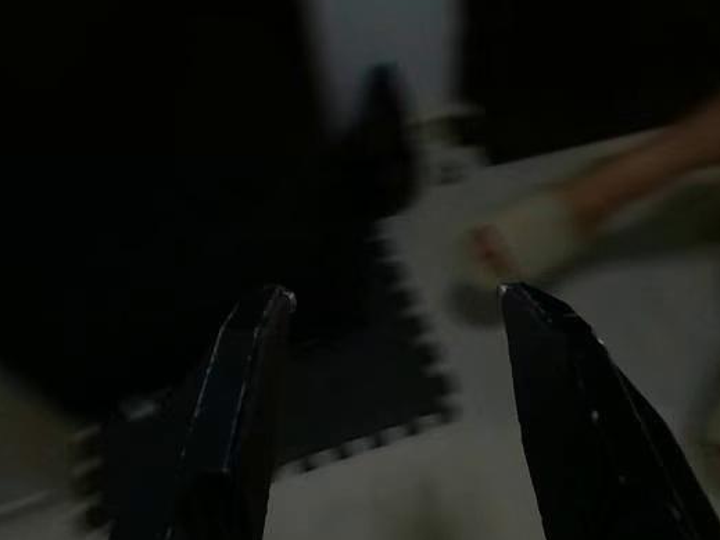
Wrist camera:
(1) Compare pixel (537, 296) with pixel (350, 462): which one is closer to the camera?
Solution: pixel (537, 296)
(2) Camera distance of pixel (411, 336)?
Solution: about 0.940 m
(3) Is pixel (279, 311) more remote from the camera than pixel (444, 27)? Answer yes or no.
Solution: no
(4) If I'm looking through this camera, how far away is pixel (262, 461)?
Solution: about 0.084 m
